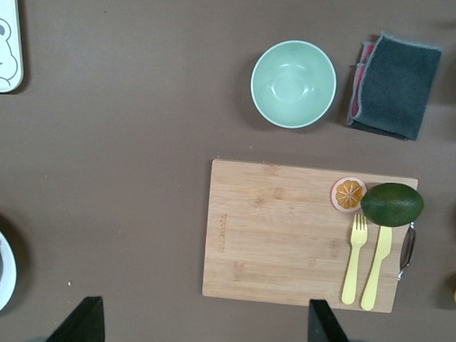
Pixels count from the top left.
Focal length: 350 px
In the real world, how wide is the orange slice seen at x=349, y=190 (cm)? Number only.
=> 5.1
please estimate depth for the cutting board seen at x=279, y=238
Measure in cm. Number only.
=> 57.1
